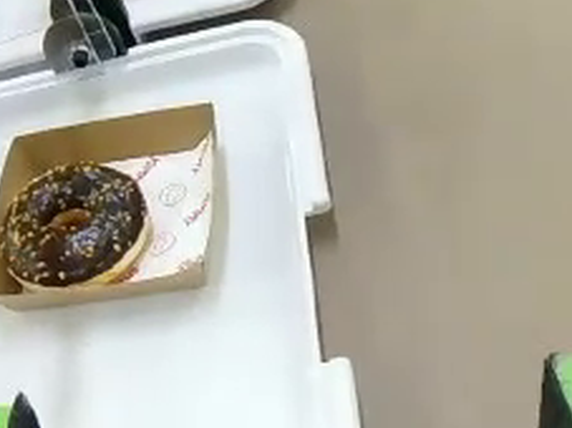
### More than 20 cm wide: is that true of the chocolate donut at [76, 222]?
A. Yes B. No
B

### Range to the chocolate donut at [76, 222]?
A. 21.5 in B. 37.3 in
A

